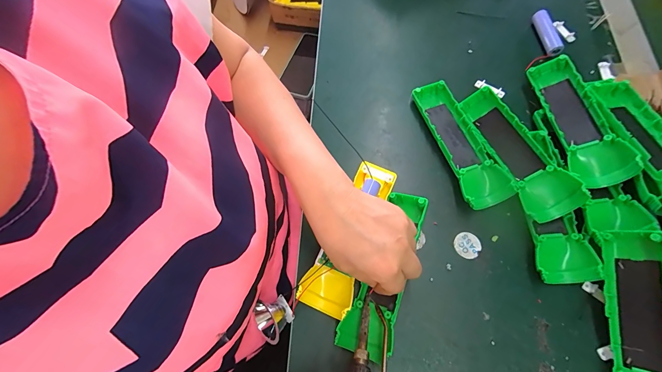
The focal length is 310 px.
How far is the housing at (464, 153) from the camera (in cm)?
35.5
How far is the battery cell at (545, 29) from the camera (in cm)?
40.8
